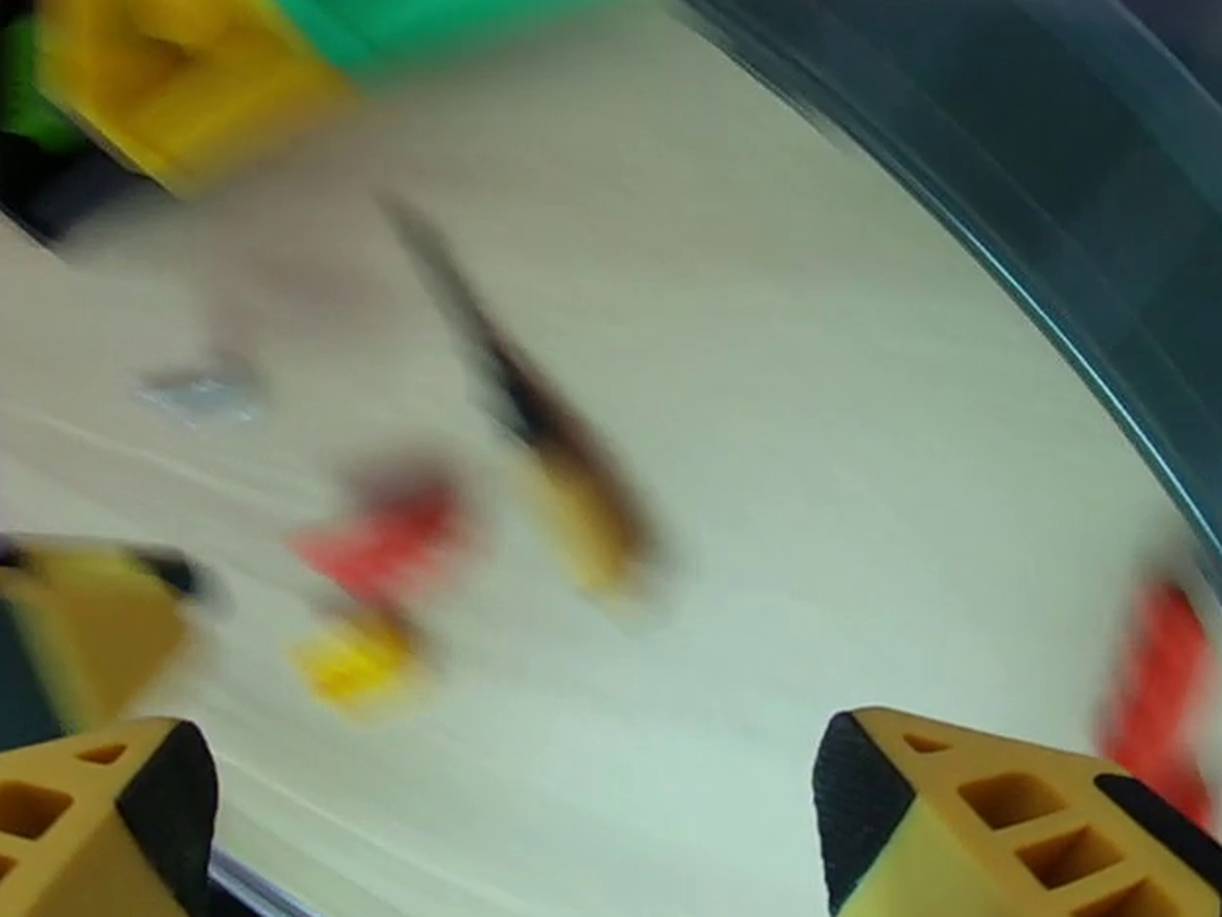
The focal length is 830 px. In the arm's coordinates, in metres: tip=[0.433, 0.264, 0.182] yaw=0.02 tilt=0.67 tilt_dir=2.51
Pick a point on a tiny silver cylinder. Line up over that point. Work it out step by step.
Tiny silver cylinder: at (202, 392)
Spot straight below the gripper: (816, 478)
Offset right in the picture ≈ -0.255 m
Offset up in the picture ≈ 0.012 m
Picture right, in the arm's axes = (cos(yaw), sin(yaw)) = (cos(0.02), sin(0.02)) = (1.000, 0.020)
Picture up, in the arm's axes = (-sin(yaw), cos(yaw)) = (-0.020, 1.000)
Move = offset right * picture right + offset up * picture up = -0.255 * (1.000, 0.020) + 0.012 * (-0.020, 1.000) = (-0.255, 0.007) m
Goal = tip + move = (0.433, 0.264) + (-0.255, 0.007) = (0.178, 0.271) m
Length of the move = sqrt((-0.255)^2 + 0.007^2) = 0.255 m
Lined up to begin with (within 0.02 m)? 0.255 >= 0.02, so no
